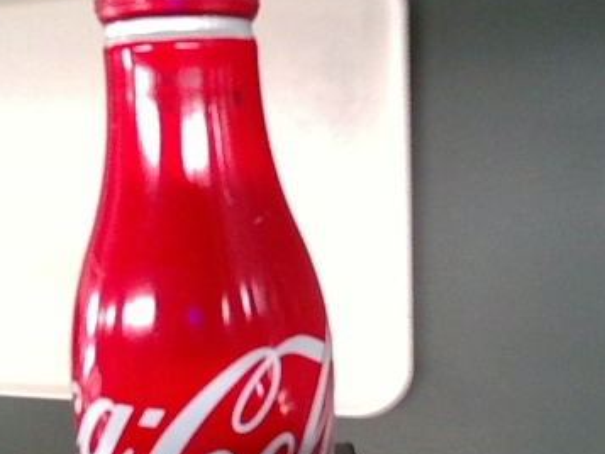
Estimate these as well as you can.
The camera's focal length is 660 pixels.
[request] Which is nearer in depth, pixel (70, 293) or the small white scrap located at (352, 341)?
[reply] small white scrap not found
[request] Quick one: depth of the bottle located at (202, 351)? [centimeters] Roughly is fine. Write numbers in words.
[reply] ten centimetres
